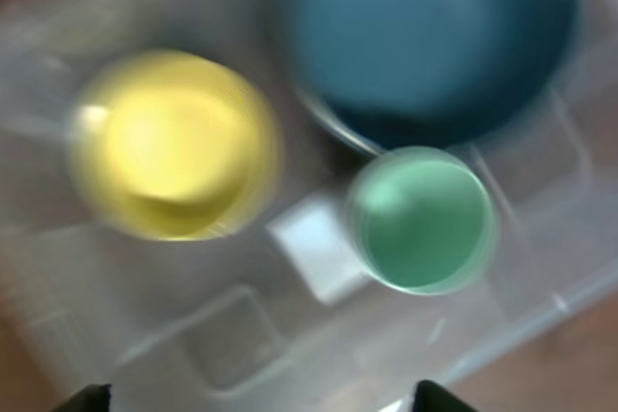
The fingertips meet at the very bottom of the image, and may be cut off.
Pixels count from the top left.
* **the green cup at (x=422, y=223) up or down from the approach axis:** Down.
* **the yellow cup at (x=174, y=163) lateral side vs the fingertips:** Left.
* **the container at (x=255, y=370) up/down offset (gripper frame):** 18cm down.
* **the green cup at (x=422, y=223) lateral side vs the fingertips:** Right.
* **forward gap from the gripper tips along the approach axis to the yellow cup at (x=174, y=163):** 25cm.
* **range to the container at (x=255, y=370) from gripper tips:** 28cm.
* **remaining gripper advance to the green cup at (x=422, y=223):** 20cm.
